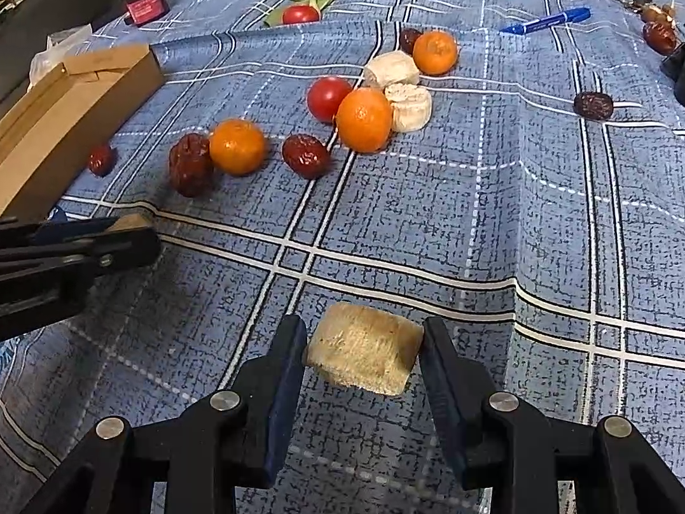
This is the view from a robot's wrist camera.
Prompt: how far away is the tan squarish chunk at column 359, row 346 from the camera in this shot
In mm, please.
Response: 100

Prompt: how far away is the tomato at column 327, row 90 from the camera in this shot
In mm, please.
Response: 223

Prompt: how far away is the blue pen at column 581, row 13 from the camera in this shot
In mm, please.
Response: 303

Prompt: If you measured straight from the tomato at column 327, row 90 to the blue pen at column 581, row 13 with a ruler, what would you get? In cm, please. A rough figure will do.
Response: 29

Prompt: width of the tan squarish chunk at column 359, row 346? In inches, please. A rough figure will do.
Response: 1

